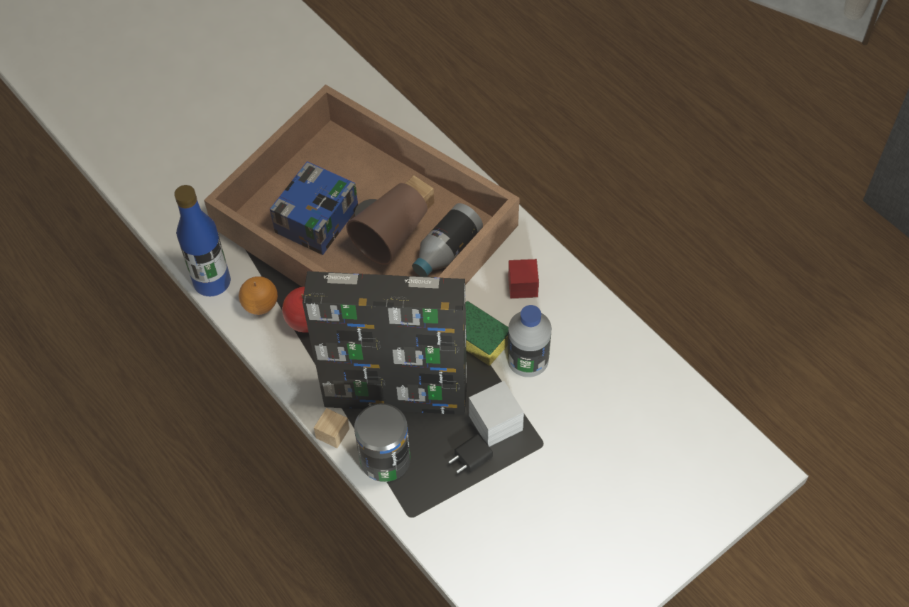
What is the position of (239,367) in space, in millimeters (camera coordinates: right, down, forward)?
(-483, 145, 2973)

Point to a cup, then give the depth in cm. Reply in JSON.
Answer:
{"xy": [387, 223], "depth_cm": 202.0}

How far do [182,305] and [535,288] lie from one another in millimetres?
1261

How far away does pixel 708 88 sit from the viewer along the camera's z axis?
3390mm

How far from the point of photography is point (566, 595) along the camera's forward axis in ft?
5.963

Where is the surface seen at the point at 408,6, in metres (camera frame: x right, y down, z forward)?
(-0.123, -0.799, 3.560)

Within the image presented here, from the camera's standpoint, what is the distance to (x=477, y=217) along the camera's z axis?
2.096 m

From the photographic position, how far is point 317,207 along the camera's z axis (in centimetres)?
208.9

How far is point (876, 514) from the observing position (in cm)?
276.2

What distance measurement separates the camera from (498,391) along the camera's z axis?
1.921 m

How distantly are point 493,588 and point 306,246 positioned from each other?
641 mm

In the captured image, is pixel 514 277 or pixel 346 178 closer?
pixel 514 277

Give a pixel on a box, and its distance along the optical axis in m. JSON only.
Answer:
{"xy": [314, 207], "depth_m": 2.089}

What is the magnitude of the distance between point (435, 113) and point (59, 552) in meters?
1.406

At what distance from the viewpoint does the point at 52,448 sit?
9.426ft

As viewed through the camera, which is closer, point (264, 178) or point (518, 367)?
point (518, 367)

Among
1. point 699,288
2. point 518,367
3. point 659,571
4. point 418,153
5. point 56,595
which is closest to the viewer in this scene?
point 659,571

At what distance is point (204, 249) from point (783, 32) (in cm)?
205.6

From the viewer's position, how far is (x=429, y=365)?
1848mm
